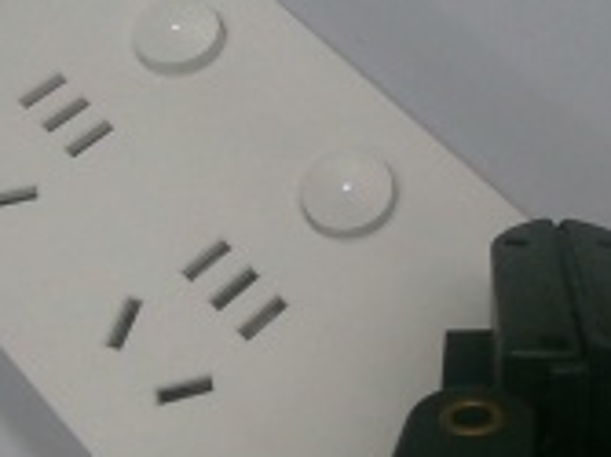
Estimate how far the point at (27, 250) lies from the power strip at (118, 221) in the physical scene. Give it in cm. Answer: 1.3 centimeters
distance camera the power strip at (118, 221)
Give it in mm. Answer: 126 millimeters
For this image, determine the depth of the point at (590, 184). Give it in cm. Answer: 15.3 centimeters
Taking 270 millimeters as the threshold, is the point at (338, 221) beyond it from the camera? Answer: Nope
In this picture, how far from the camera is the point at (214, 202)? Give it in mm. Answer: 125 millimeters
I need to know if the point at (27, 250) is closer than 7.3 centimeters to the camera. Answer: Nope
